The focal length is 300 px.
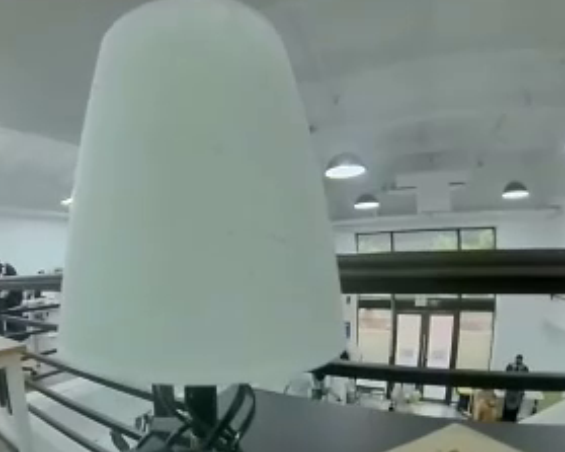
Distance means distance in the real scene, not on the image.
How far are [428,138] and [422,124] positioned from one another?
1.492 feet

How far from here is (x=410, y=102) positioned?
420.3 cm

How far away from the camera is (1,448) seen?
81.4 cm

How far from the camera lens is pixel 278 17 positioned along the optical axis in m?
2.79

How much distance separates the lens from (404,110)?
4374mm

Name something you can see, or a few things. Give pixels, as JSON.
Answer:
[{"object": "shade", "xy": [197, 191]}]

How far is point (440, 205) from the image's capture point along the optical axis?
17.684ft

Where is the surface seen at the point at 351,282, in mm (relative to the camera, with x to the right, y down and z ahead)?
(124, 97, 555)

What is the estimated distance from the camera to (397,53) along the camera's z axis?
11.048ft

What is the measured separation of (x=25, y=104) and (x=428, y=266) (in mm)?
2265

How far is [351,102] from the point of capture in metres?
4.17

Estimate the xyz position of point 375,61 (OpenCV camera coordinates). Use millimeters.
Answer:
(1101, -1828, 3487)

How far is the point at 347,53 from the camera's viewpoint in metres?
3.34
